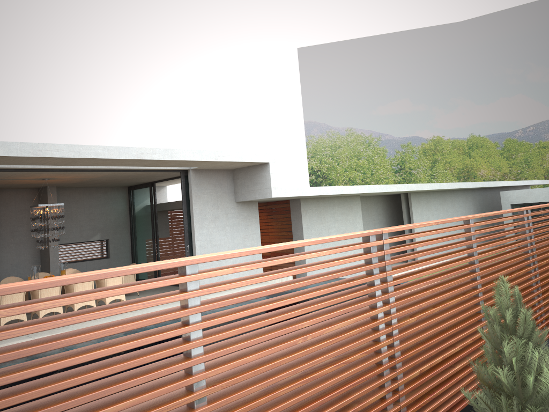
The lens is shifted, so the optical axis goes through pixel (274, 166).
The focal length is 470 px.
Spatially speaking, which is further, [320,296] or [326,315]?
[320,296]

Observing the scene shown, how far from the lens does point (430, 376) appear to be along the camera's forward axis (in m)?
4.07

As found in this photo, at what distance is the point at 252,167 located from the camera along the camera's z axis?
12806 mm

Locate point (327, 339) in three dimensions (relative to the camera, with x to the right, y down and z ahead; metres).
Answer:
(0.37, 1.19, 3.25)

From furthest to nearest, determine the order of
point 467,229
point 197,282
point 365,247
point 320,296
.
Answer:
point 320,296 > point 467,229 > point 365,247 > point 197,282

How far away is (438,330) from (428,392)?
20.9 inches

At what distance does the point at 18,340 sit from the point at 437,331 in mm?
7841

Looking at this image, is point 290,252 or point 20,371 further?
point 290,252

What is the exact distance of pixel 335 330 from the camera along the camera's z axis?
3.47 metres

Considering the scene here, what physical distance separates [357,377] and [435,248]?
167 cm

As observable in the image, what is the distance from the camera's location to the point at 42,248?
1145 cm

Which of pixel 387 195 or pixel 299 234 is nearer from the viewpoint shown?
pixel 299 234

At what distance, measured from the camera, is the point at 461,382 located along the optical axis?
451 cm

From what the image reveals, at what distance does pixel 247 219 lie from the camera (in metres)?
13.5

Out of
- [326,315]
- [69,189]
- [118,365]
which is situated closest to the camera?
[118,365]

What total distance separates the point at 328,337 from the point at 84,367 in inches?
67.4

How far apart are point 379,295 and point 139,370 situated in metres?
2.06

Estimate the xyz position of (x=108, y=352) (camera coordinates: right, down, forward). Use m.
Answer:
(-0.76, 0.85, 2.15)

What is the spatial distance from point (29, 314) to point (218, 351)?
1068cm

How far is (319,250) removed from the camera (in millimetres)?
3371

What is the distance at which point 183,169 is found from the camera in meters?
12.4

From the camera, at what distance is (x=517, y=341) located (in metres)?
3.38

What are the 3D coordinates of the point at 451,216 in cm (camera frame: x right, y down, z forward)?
(842, 242, 2259)
